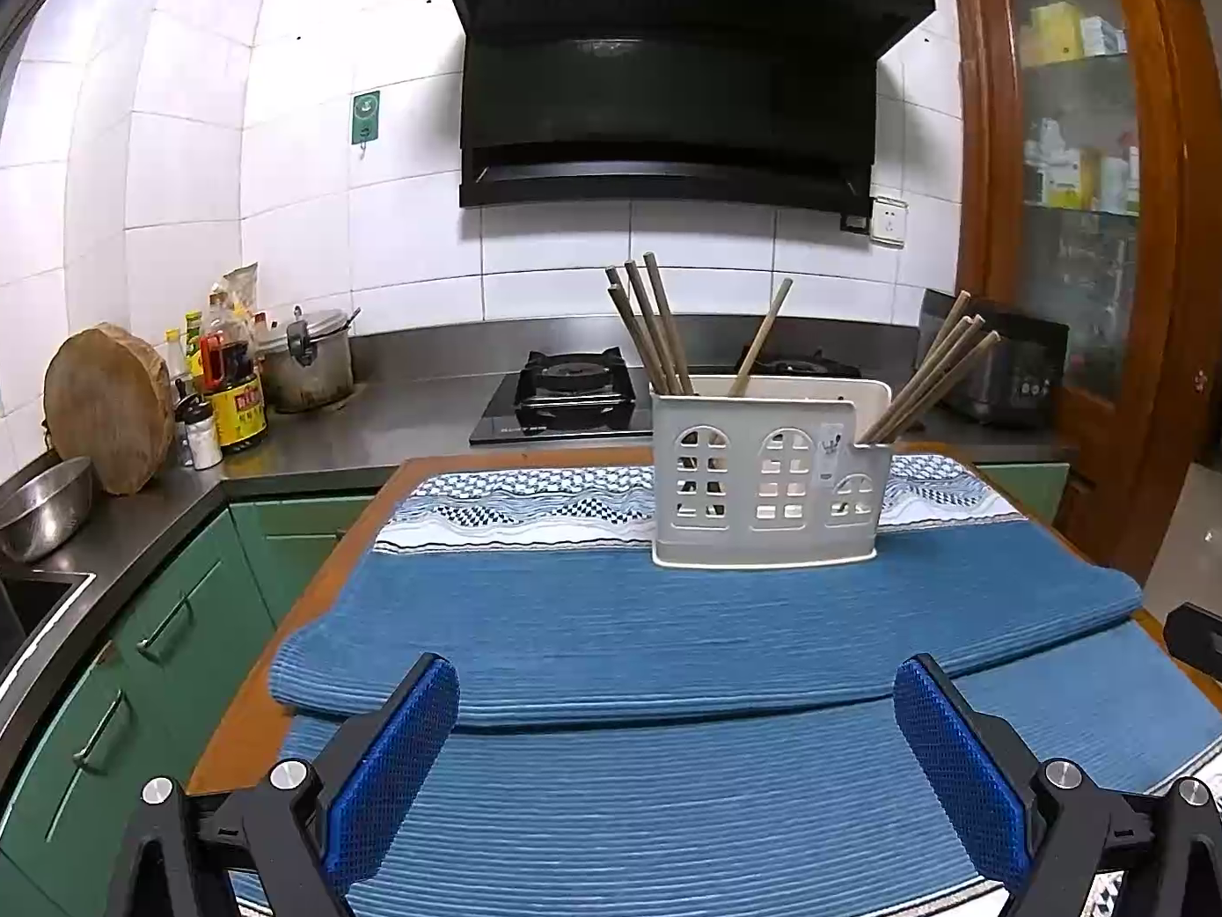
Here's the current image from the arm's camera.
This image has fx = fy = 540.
width of the white plastic utensil holder:
185 mm.
distance the blue striped cloth at (575, 634) to the pot at (307, 363):
878 mm.
the white plastic utensil holder depth:
400 mm.
